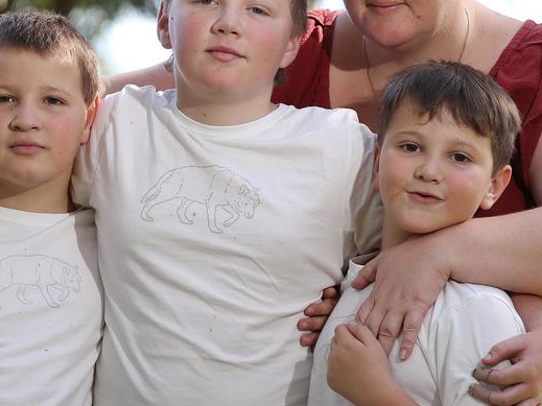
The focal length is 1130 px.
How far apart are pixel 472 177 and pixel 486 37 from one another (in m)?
0.53

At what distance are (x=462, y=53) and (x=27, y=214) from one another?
1.04 meters

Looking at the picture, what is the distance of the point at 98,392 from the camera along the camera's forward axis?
2.34 meters

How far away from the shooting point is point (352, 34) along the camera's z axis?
2.80 meters

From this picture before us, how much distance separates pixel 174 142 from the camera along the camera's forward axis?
7.85 ft

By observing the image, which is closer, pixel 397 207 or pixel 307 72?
pixel 397 207

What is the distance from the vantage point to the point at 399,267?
2.18m

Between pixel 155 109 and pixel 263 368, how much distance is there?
2.04 ft

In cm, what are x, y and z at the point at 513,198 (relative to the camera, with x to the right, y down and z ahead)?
(52, -1, 245)

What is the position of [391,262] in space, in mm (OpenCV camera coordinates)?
(232, 115, 2203)

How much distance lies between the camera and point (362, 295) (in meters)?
2.24

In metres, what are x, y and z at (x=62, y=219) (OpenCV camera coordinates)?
(-0.45, 0.04, 2.46)

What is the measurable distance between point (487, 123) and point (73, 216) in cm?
91

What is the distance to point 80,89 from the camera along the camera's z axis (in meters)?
2.43

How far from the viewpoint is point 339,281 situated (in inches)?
93.0

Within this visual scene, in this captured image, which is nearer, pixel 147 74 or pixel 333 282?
pixel 333 282

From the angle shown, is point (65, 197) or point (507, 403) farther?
point (65, 197)

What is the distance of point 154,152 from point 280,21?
1.27 ft

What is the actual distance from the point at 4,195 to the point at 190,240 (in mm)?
481

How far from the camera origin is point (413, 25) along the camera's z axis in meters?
2.50

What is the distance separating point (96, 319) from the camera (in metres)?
2.38
